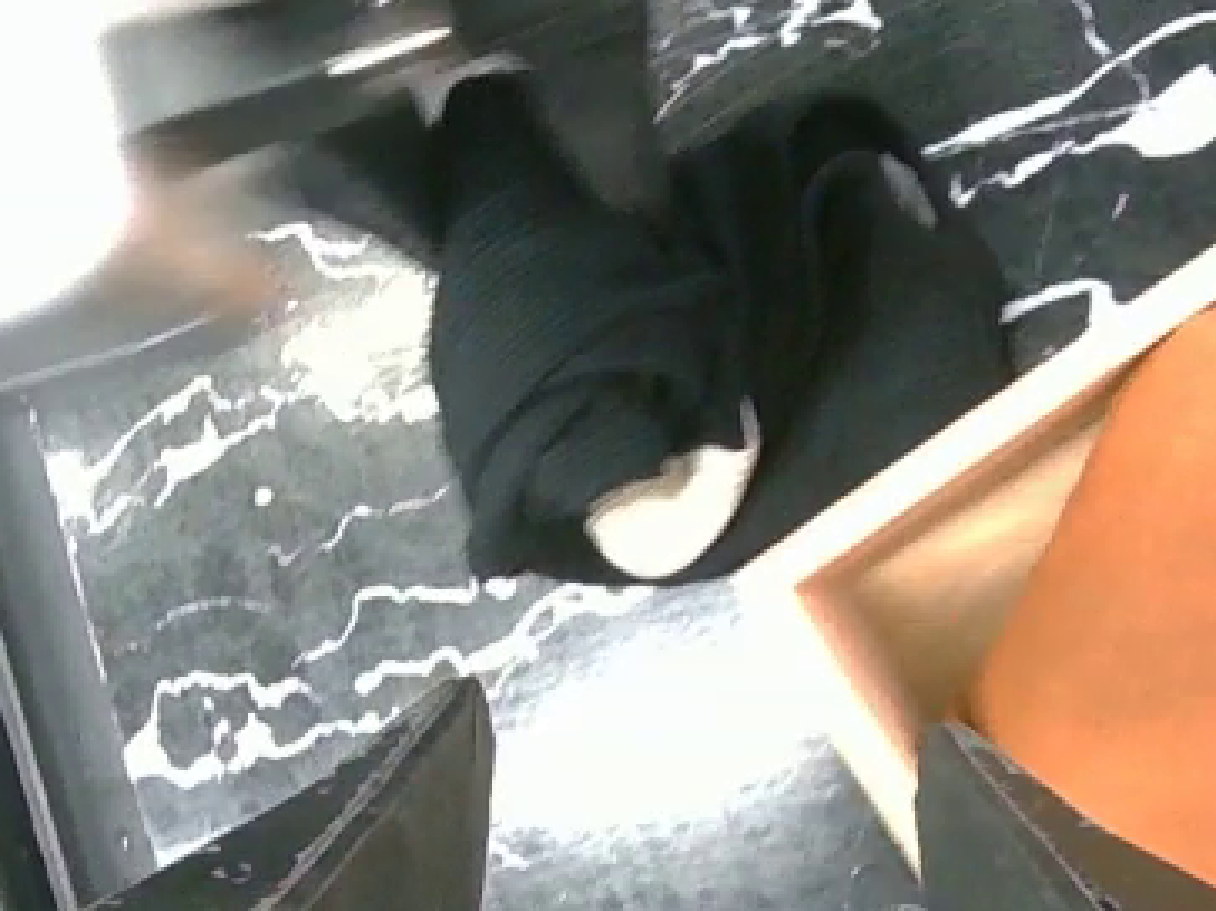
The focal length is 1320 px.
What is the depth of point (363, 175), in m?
0.20
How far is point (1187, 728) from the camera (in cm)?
18.5
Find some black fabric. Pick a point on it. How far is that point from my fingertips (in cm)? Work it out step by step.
Where the fingertips would meet: pixel (687, 755), depth ≈ 14.9 cm
Black fabric: pixel (604, 343), depth ≈ 20.9 cm
Ahead = object depth - fingertip depth = 20.9 - 14.9 = 6.0 cm
Right of the fingertips ≈ -1.4 cm
Down from the fingertips ≈ -5.8 cm
Total distance = √(ahead² + right² + down²) = √(6.0² + (-1.4)² + (-5.8)²) = 8.5 cm
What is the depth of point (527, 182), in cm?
21.8
